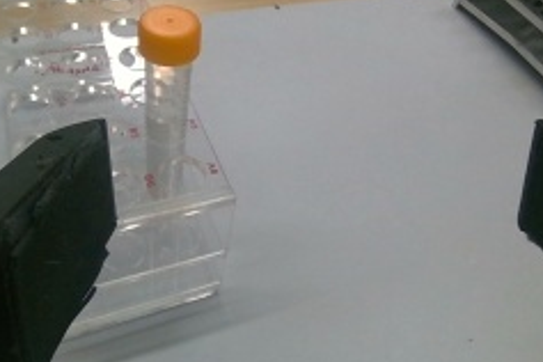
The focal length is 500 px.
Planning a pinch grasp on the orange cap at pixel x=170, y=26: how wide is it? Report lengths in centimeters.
2.0

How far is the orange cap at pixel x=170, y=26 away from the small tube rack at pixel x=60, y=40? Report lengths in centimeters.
9.6

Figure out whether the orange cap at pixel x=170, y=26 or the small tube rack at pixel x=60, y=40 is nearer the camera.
orange cap

